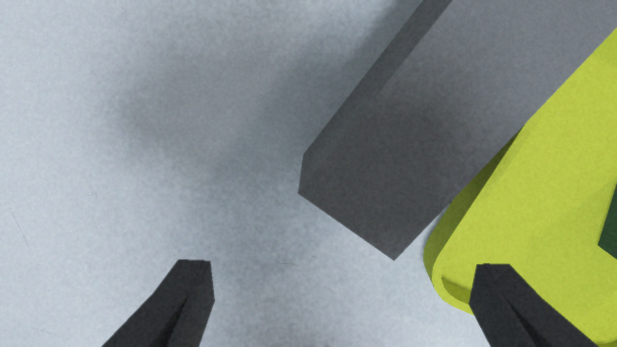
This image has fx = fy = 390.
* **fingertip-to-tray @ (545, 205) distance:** 0.137 m
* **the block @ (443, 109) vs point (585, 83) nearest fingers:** The block @ (443, 109)
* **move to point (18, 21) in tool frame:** Left by 0.152 m, up by 0.082 m and forward by 0.088 m
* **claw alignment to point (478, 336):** Right by 0.091 m and down by 0.098 m
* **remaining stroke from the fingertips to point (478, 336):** 0.074 m
